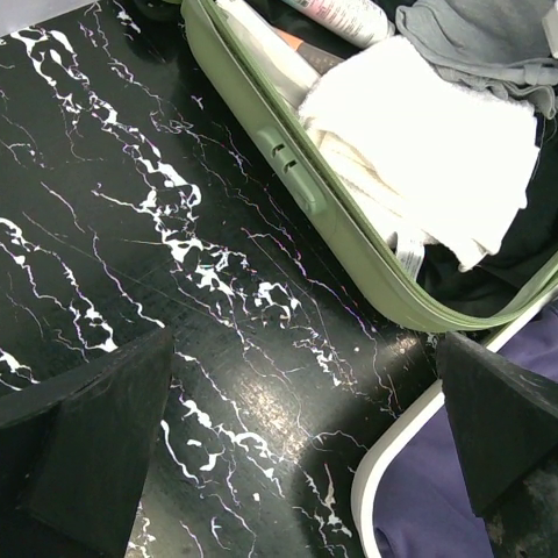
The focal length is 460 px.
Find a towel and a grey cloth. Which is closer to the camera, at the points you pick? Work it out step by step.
Towel: at (433, 156), depth: about 41.2 cm
Grey cloth: at (483, 45), depth: about 51.4 cm
Comparison: 41.2 < 51.4
Answer: towel
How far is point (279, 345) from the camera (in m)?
0.41
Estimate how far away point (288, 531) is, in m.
0.37
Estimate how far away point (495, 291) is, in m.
0.41
